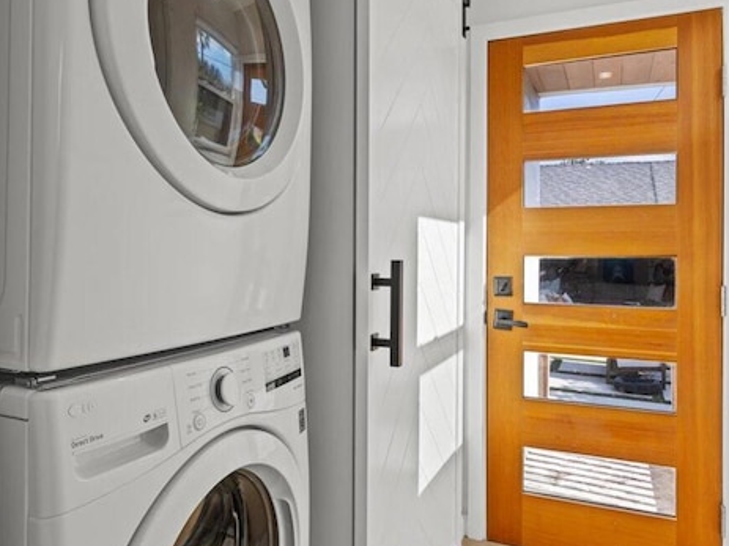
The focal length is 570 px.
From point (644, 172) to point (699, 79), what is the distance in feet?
1.24

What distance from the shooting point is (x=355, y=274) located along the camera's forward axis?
4.09 feet

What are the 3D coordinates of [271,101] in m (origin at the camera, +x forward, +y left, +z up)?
(1.03, 0.17, 0.32)

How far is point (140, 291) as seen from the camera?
73 cm

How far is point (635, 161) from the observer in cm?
219

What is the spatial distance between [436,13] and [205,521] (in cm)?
158

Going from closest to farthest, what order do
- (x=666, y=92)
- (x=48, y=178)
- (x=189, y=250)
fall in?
(x=48, y=178)
(x=189, y=250)
(x=666, y=92)

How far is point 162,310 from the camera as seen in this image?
0.77m

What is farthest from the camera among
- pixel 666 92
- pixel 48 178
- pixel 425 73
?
pixel 666 92

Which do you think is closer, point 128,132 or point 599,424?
point 128,132

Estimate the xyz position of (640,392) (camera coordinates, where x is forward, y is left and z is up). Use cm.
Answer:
(223, -107, -46)

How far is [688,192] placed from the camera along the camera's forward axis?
2.12 metres

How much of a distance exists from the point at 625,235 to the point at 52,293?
2.09m

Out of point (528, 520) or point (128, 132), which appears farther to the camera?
point (528, 520)

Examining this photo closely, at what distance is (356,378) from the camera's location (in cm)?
125

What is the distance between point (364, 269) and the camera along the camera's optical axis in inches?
49.0

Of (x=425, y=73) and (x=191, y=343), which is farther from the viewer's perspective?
(x=425, y=73)

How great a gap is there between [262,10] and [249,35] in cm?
7

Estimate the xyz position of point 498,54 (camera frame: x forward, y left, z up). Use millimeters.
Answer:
(2384, -569, 931)

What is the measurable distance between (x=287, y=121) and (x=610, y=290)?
1.67 metres

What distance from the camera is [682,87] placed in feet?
6.90

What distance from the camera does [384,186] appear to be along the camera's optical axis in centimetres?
139

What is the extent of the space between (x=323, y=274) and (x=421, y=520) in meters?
0.95
